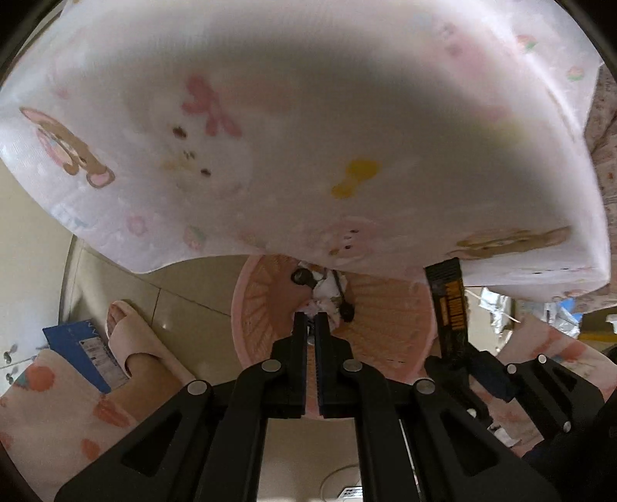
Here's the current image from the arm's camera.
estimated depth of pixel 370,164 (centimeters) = 7.4
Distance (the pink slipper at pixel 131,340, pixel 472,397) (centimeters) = 49.1
